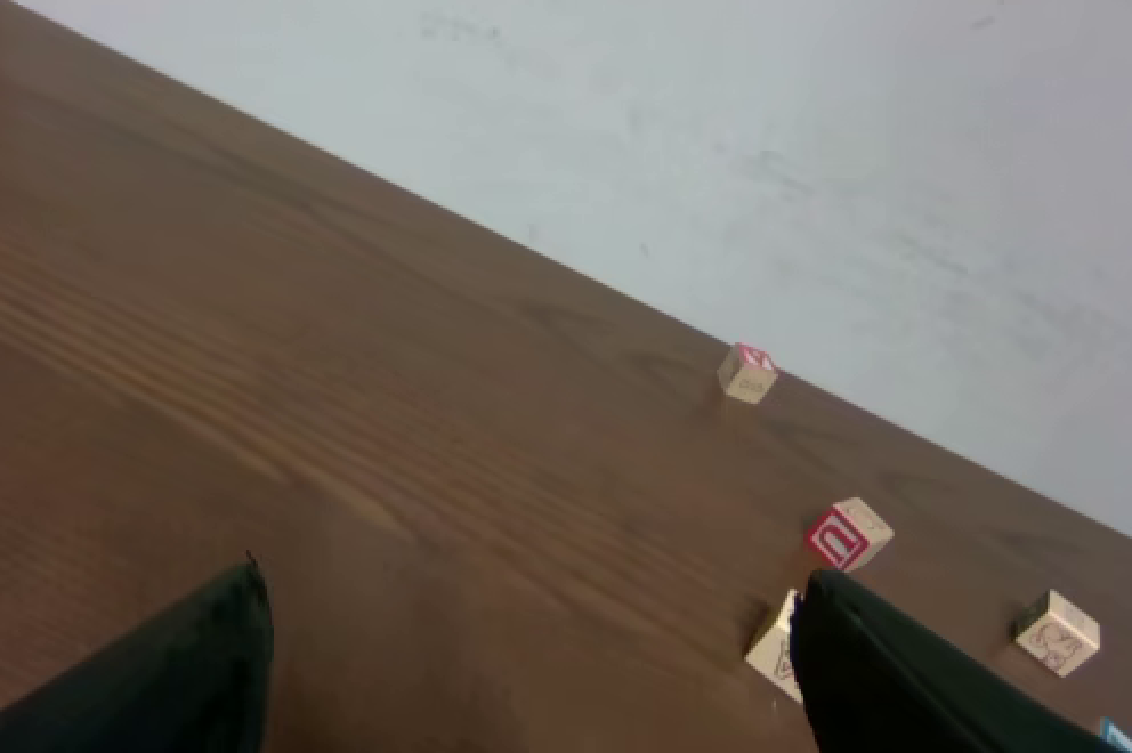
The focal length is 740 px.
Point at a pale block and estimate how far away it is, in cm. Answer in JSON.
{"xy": [1060, 635], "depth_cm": 42.3}
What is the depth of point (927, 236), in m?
0.56
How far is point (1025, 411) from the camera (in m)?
0.61
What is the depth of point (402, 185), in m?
0.62
